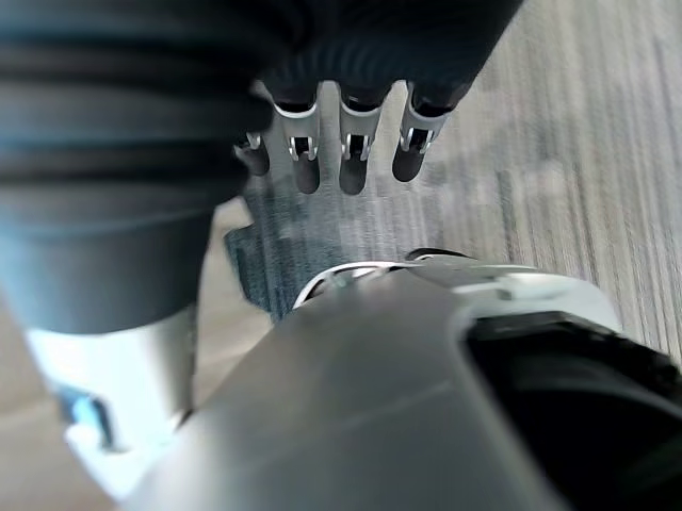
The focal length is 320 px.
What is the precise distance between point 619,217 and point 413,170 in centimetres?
62.7

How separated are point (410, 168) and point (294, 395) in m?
0.121

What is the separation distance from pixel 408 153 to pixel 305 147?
0.048 m

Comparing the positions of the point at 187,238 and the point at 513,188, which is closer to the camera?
the point at 187,238

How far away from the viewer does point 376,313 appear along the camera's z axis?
0.363 feet

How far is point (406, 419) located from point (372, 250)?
538mm

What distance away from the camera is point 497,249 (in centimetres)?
58.8

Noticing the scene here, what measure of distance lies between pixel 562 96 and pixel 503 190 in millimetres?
187

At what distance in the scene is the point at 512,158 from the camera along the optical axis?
22.48 inches

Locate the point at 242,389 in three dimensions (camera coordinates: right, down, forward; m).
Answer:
(-0.028, 0.038, 0.100)

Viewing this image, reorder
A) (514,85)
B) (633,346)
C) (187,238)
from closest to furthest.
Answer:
(187,238)
(633,346)
(514,85)

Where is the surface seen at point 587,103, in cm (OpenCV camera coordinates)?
(44.6, -28.7, 55.8)

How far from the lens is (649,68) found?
0.553m

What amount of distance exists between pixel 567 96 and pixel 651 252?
1.052 ft

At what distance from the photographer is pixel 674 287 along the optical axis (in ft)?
1.902

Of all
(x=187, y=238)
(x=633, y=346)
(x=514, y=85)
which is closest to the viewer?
(x=187, y=238)

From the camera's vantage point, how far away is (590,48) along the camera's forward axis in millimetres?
552

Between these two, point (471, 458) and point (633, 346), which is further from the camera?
point (633, 346)

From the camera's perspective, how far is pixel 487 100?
562mm

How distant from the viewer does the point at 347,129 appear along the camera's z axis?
5.58 inches

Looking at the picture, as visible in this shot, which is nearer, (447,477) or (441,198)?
(447,477)

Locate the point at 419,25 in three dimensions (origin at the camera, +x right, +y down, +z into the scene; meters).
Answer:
(0.017, -0.046, 0.061)

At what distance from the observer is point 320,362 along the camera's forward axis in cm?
10.4
